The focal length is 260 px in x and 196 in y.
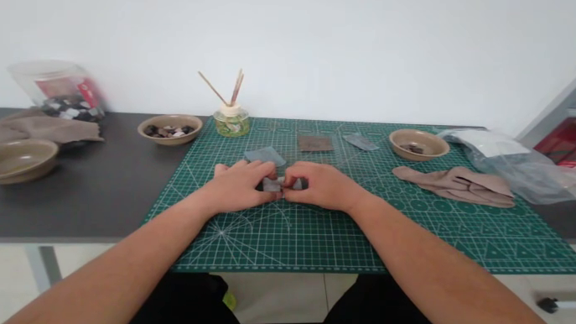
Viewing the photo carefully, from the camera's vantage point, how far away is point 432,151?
1.665ft

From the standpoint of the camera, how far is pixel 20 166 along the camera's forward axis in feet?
1.466

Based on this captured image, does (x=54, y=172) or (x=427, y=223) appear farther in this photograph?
(x=54, y=172)

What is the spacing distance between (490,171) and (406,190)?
174mm

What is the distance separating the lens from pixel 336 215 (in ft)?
1.272

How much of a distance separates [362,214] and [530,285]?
1.263 m

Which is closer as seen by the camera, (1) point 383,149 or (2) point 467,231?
(2) point 467,231

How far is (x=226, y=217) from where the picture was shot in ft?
1.253

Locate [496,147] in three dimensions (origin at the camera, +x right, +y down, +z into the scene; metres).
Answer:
(0.398, -0.038, 0.476)

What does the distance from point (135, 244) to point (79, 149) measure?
33.4 centimetres

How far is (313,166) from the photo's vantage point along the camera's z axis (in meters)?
0.389

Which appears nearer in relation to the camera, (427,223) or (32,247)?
(427,223)

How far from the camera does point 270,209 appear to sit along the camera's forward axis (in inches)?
15.55

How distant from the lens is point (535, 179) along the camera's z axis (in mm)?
450

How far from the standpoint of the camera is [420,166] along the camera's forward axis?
1.631 ft

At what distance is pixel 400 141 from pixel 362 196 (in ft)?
0.828

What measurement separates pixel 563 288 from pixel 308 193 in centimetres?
137.7

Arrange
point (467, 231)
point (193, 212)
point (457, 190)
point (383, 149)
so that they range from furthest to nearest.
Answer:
point (383, 149) > point (457, 190) > point (467, 231) > point (193, 212)

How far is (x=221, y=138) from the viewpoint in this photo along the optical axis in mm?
551

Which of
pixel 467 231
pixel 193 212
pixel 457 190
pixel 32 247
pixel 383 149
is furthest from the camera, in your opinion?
pixel 32 247

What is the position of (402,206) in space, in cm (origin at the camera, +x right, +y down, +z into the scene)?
(18.0, 9.1, 40.5)

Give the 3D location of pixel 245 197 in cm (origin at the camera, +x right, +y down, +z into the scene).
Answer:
(-5.5, 6.2, 35.5)

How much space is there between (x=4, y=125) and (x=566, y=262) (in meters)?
0.923
